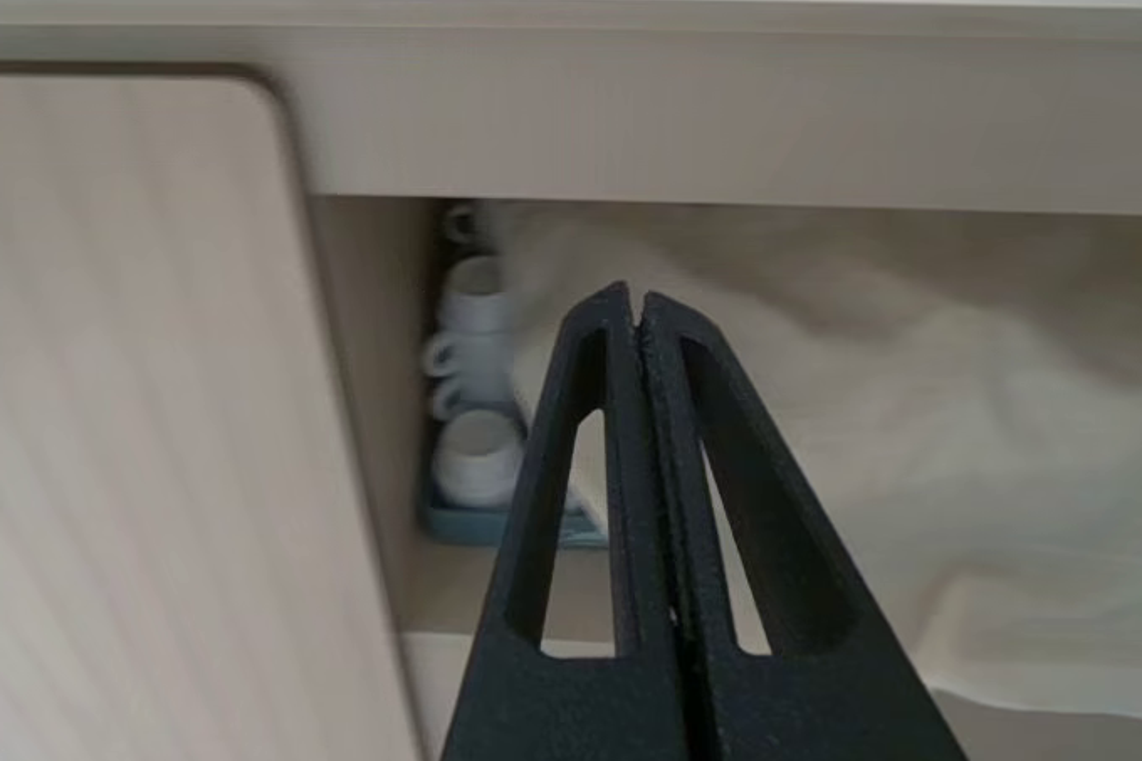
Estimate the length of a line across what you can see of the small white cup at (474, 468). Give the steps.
Actual size ≈ 7.3 cm
Endpoints: (466, 506), (488, 411)
Size in the image = √((488 - 466)² + (506 - 411)²) = 98 px
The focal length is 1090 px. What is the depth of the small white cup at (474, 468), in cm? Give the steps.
Depth = focal length · actual size / size in the image = 1090 · 7.3 / 98 = 81.2 cm
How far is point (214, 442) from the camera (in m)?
0.641
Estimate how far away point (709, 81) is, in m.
0.470
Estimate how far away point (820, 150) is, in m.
0.491
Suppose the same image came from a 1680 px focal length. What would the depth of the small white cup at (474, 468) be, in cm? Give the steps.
Depth = focal length · actual size / size in the image = 1680 · 7.3 / 98 = 125.1 cm
